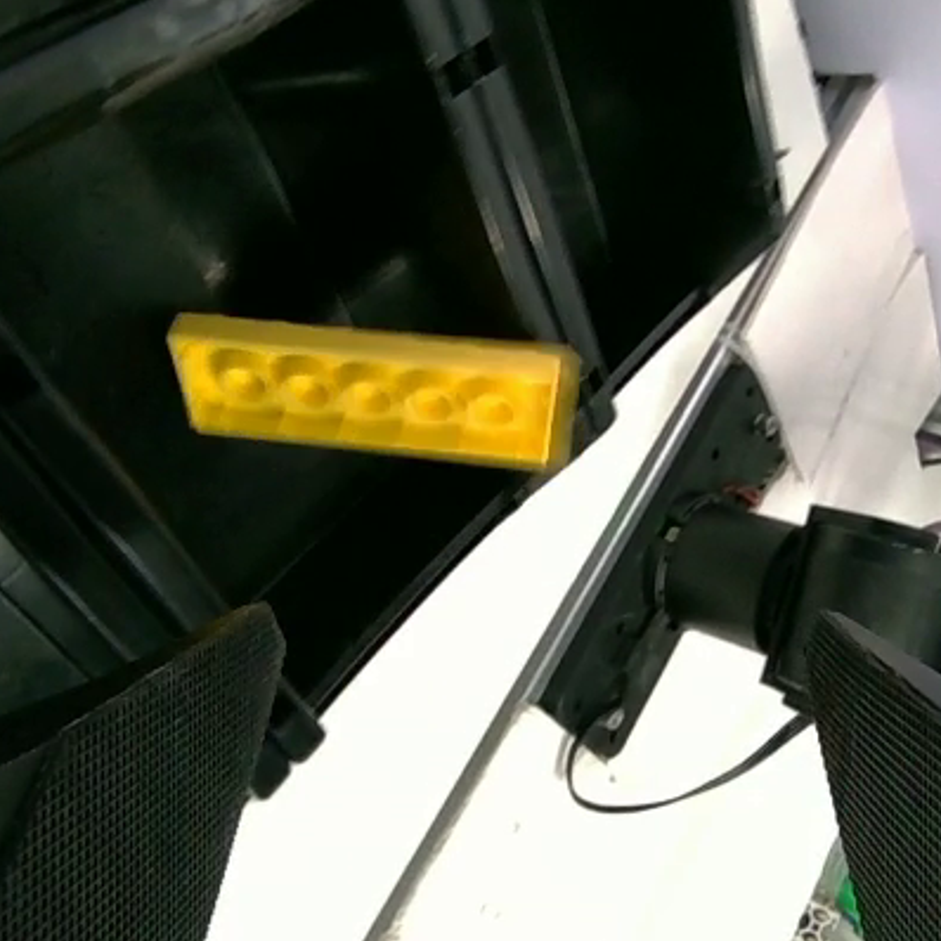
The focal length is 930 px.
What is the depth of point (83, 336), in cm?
22.3
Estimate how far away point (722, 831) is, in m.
0.623
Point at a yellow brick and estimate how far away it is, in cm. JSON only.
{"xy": [440, 398], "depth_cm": 20.8}
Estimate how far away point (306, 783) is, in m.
0.318
